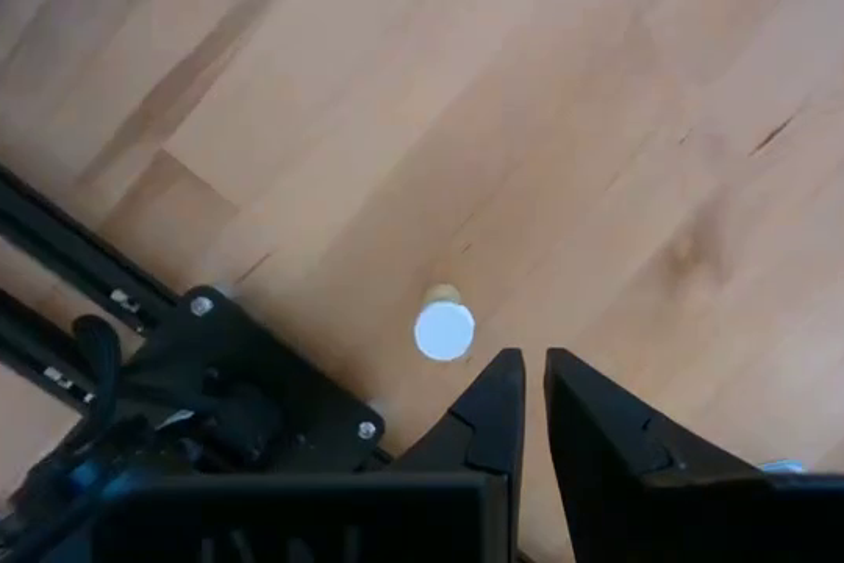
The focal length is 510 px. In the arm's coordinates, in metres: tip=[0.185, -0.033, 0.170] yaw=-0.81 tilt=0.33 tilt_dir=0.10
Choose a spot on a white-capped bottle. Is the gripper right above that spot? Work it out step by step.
White-capped bottle: pixel (444, 330)
Going straight down, the gripper lands at: (451, 308)
Gap right in the image ~ -0.003 m
Gap up in the image ~ -0.009 m
Image right, in the arm's axes = (cos(yaw), sin(yaw)) = (cos(-0.81), sin(-0.81)) = (0.689, -0.724)
Image up, in the arm's axes = (-sin(yaw), cos(yaw)) = (0.724, 0.689)
Move = gap right * image right + gap up * image up = -0.003 * (0.689, -0.724) + (-0.009) * (0.724, 0.689) = (-0.009, -0.004) m
Goal = tip + move = (0.185, -0.033) + (-0.009, -0.004) = (0.176, -0.037) m
Length of the move = sqrt((-0.009)**2 + (-0.004)**2) = 0.010 m
Lined up (within 0.02 m)? 0.010 < 0.02, so yes
